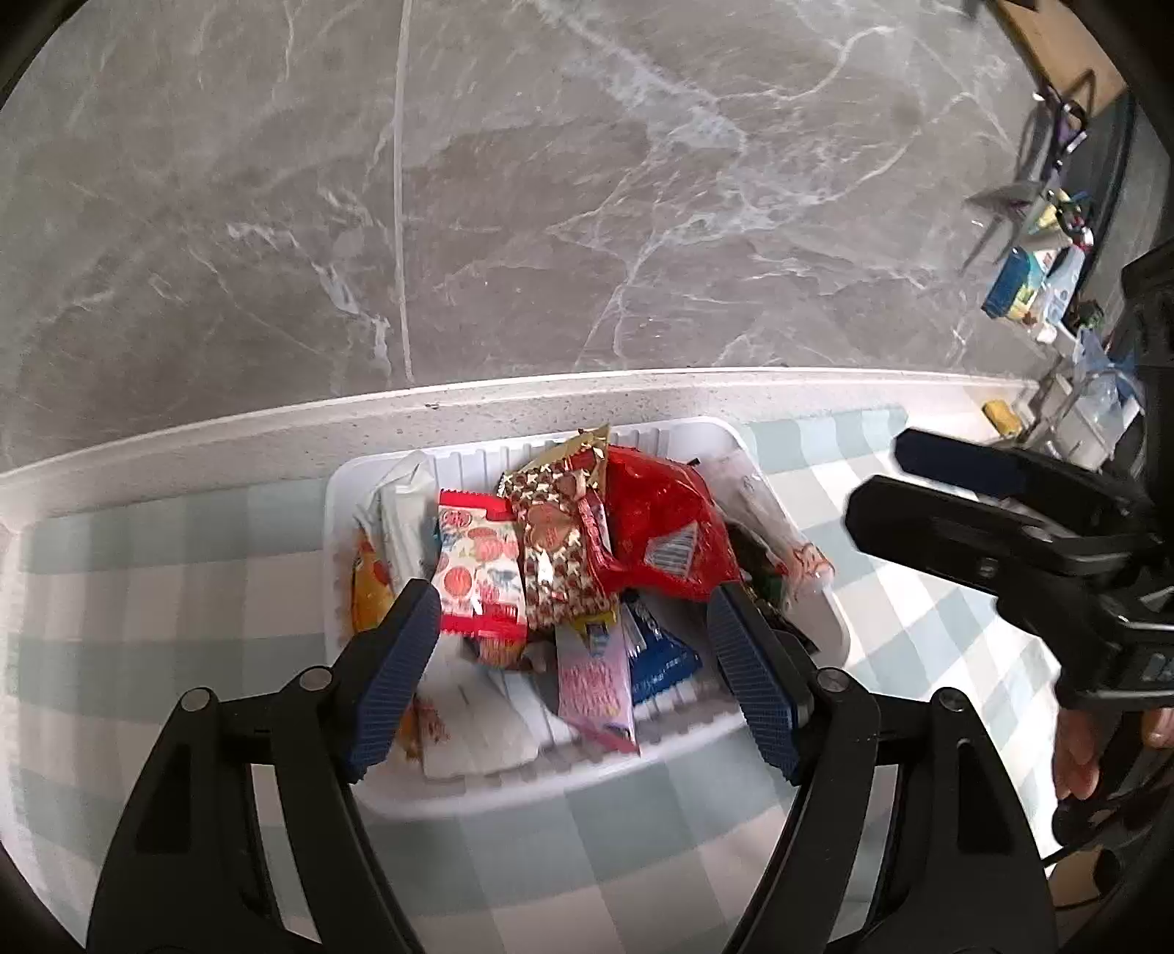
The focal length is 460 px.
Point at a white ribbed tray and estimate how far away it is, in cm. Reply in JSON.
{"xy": [514, 778], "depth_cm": 16.5}
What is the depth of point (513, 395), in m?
0.274
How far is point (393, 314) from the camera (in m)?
0.218
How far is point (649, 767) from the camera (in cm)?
19.7
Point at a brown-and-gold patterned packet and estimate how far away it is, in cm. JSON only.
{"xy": [558, 558], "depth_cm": 18.8}
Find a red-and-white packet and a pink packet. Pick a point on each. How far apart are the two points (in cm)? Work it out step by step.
Red-and-white packet: pixel (481, 580), depth ≈ 18.1 cm
Pink packet: pixel (595, 679), depth ≈ 17.9 cm
Gap across the image ≈ 6.4 cm
Depth gap = 18.1 − 17.9 = 0.2 cm
Total distance = √(gap across the image² + depth gap²) = √(6.4² + 0.2²) = 6.4 cm
